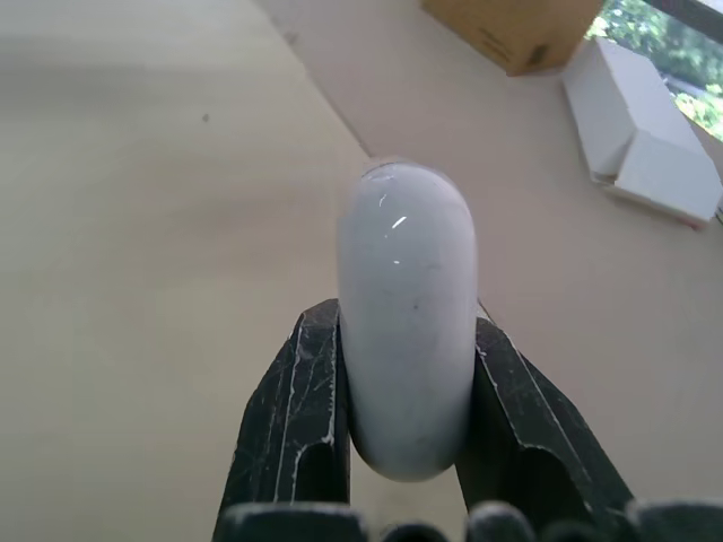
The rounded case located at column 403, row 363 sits 0.063 m from the camera.
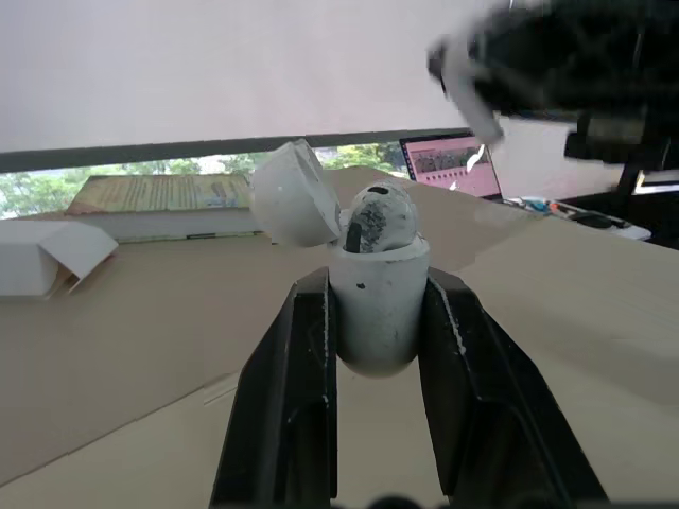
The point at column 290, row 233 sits 0.082 m from the camera.
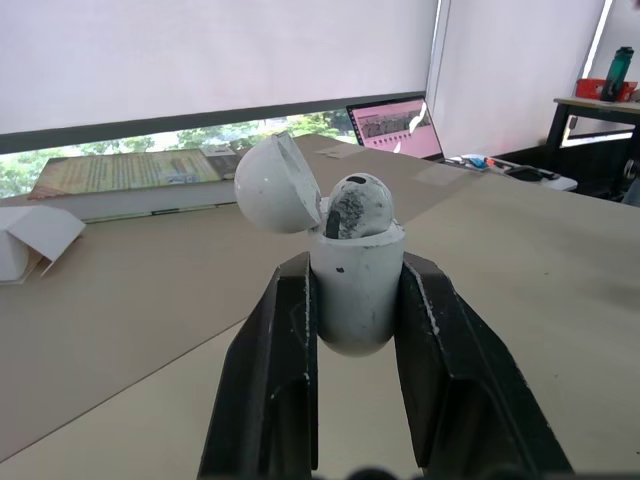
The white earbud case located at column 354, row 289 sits 0.079 m from the camera.
